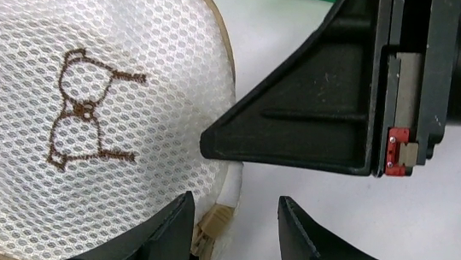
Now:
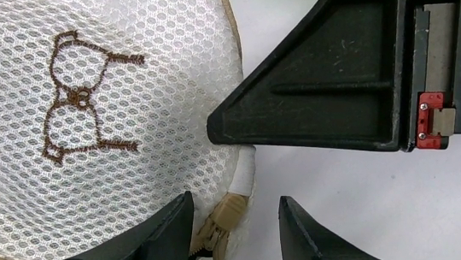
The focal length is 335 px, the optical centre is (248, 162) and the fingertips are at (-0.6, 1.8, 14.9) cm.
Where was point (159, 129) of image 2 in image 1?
[155, 142]
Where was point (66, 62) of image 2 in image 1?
[74, 76]
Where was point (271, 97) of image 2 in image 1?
[260, 120]
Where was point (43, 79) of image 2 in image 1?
[52, 92]
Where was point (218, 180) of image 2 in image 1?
[208, 192]
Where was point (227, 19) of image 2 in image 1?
[224, 46]
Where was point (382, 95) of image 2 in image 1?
[358, 124]
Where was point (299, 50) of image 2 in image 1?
[287, 80]
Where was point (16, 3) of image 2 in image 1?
[31, 21]
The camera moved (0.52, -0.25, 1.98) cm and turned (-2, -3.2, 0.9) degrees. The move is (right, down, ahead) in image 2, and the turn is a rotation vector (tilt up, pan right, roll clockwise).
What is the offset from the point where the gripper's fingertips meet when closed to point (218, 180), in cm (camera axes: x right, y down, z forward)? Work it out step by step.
Match in image 1: (208, 192)
Lens distortion: small
Without the rotation = (208, 192) rotated by (2, 3.2, -0.9) degrees = (227, 181)
Shift in x = 227 - 218 = 9 px, too small to triangulate
Estimated depth ≈ 15.4 cm
Right of the camera = (x - centre x) * depth / focal length = (218 - 248) * 15.4 / 335 = -1.4 cm
Down from the camera = (y - centre y) * depth / focal length = (180 - 162) * 15.4 / 335 = 0.8 cm
Offset = (right, down, depth) - fingertips = (-1.4, 0.8, 15.4) - (-0.6, 1.8, 14.9) = (-0.8, -1.0, 0.5) cm
Would closing now pinch that exact spot? maybe
